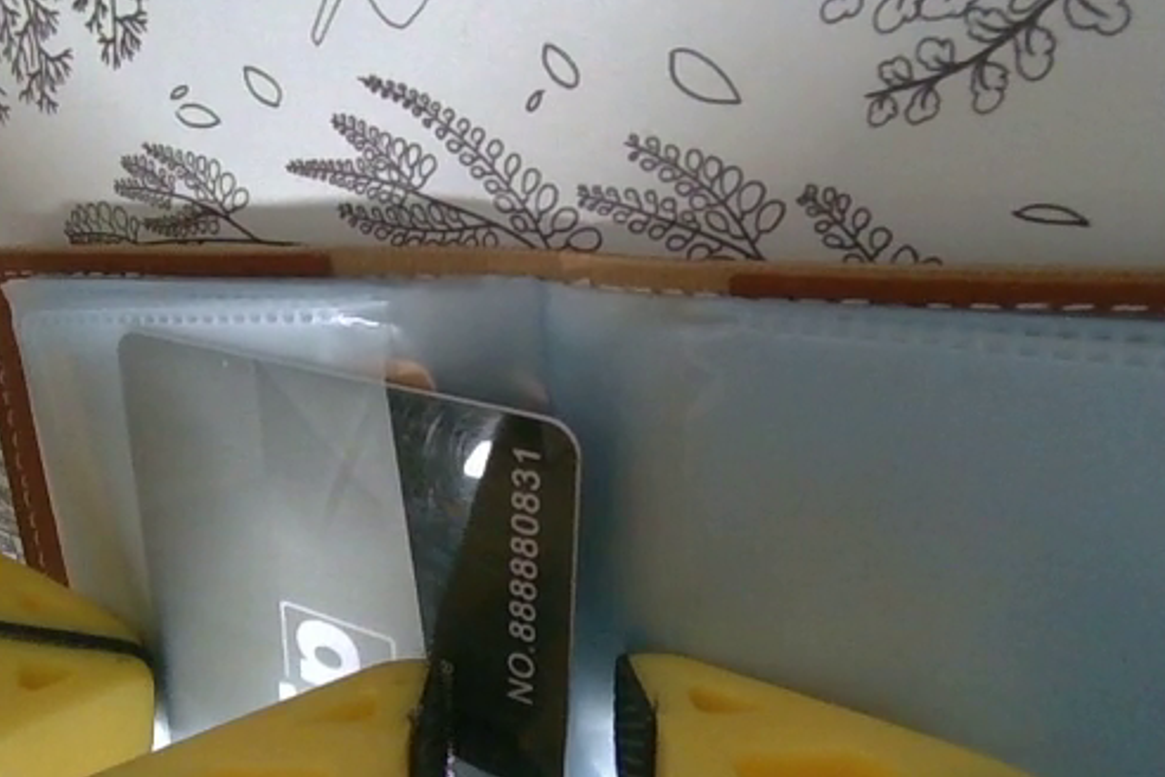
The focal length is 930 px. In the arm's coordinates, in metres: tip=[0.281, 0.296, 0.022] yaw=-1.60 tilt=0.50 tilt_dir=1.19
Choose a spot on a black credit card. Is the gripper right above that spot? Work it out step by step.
Black credit card: at (526, 560)
Going straight down, the gripper lands at: (532, 697)
Error right in the image ≈ 0.001 m
Error up in the image ≈ 0.016 m
Image right, in the arm's axes = (cos(yaw), sin(yaw)) = (cos(-1.60), sin(-1.60)) = (-0.029, -1.000)
Image up, in the arm's axes = (-sin(yaw), cos(yaw)) = (1.000, -0.029)
Move = error right × image right + error up × image up = 0.001 × (-0.029, -1.000) + 0.016 × (1.000, -0.029) = (0.016, -0.001) m
Goal = tip + move = (0.281, 0.296) + (0.016, -0.001) = (0.297, 0.295) m
Length of the move = √(0.016² + (-0.001)²) = 0.016 m
Lined up (within 0.02 m)? 0.016 < 0.02, so yes
